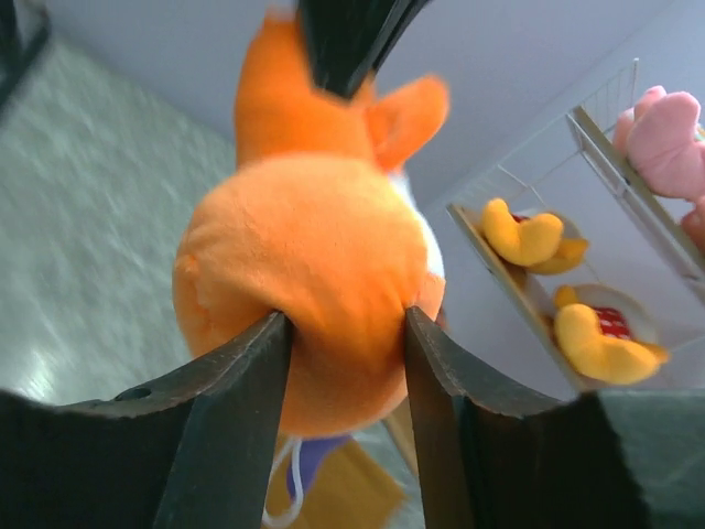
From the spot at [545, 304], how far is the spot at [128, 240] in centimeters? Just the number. 50
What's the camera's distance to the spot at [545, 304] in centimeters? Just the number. 55
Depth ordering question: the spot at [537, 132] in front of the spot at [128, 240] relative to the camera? No.
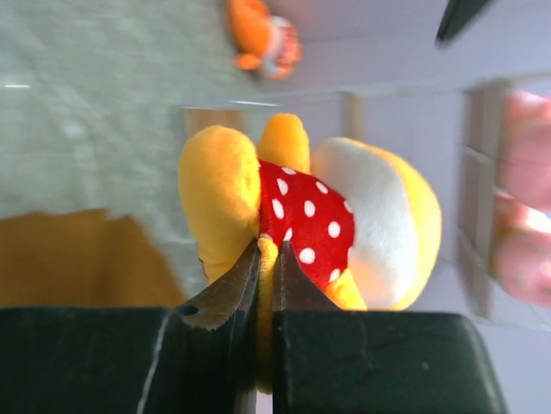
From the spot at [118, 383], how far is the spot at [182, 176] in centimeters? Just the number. 11
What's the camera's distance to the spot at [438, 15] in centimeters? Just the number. 68
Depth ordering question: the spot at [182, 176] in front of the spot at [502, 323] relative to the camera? Yes.
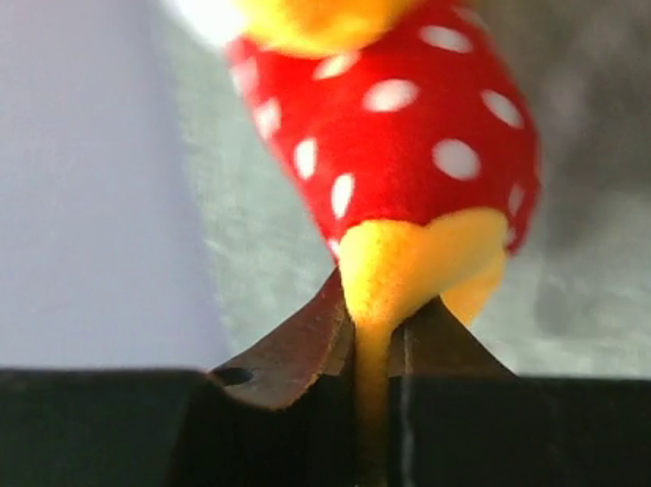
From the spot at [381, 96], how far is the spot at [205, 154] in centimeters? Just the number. 36
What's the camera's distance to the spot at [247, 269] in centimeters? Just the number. 45
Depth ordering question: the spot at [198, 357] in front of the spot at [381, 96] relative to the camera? No.
